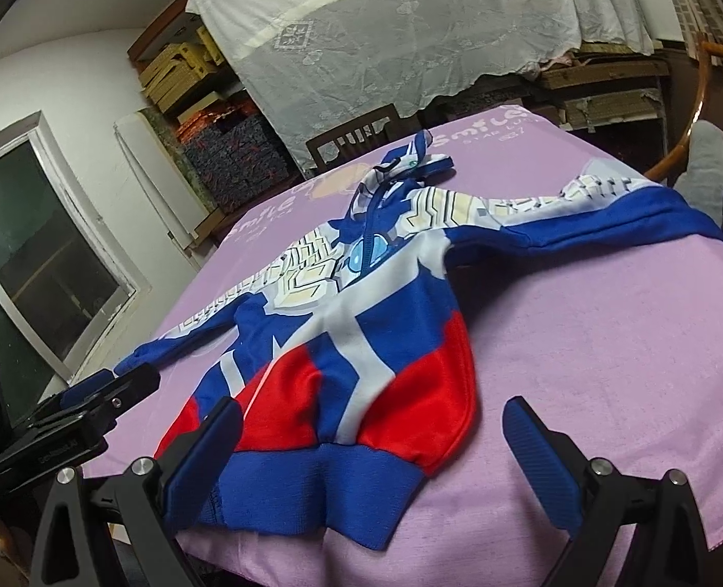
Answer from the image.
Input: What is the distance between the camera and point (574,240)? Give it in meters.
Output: roughly 0.227 meters
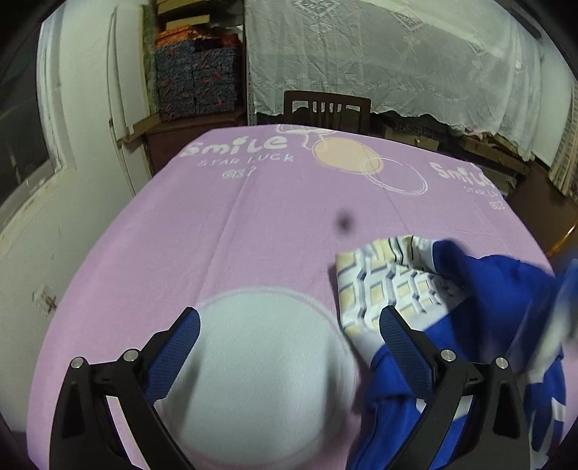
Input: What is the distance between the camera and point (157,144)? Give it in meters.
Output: roughly 1.054 meters
